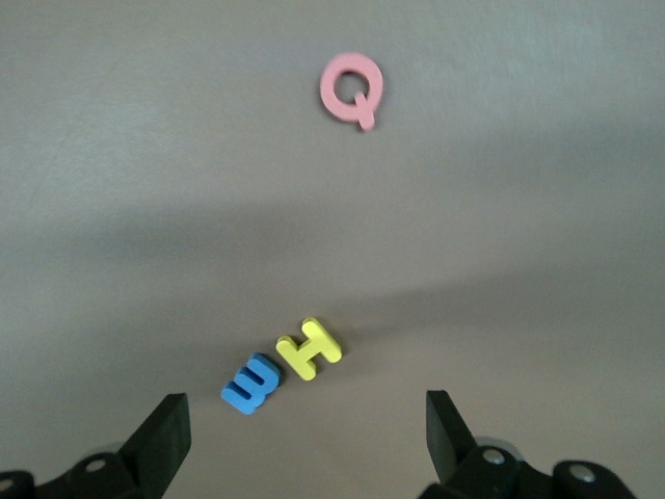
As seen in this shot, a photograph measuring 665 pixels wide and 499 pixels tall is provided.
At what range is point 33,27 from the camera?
0.21 m

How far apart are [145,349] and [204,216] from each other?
0.10m

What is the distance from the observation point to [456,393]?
0.26 metres

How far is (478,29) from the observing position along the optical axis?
0.21 meters

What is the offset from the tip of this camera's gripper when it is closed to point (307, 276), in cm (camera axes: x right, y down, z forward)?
(-0.6, -4.5, 7.6)

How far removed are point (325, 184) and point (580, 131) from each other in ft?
0.47

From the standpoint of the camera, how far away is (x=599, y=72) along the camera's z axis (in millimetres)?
211

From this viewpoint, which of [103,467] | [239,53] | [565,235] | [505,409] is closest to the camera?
[103,467]

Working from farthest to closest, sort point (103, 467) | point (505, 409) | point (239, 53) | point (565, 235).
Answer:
point (505, 409)
point (565, 235)
point (239, 53)
point (103, 467)

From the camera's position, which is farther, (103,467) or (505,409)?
(505,409)

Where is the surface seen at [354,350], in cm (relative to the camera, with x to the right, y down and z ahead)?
(1.3, 6.2, 25.2)

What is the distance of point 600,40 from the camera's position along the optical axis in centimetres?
20.7

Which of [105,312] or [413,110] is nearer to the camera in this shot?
[413,110]

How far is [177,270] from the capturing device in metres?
0.24

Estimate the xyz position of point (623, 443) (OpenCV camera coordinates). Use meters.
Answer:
(0.194, 0.129, 0.268)

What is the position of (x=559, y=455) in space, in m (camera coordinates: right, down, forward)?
(0.153, 0.139, 0.271)

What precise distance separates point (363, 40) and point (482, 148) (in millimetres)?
86

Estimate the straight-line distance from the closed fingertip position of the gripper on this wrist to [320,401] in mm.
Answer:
105

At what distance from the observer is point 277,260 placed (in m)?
0.24

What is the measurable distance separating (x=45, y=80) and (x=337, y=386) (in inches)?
9.52

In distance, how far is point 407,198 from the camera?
22.8 cm

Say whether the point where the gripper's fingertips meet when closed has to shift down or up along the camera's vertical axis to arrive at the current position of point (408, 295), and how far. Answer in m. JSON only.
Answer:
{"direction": "up", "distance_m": 0.033}

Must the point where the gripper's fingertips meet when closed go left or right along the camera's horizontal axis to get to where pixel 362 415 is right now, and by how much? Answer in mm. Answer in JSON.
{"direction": "right", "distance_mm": 29}

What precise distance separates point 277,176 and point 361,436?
17.8 cm

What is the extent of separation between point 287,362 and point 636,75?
25.4cm

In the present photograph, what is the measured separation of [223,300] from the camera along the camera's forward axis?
0.24 m

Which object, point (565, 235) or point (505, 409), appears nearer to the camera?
point (565, 235)
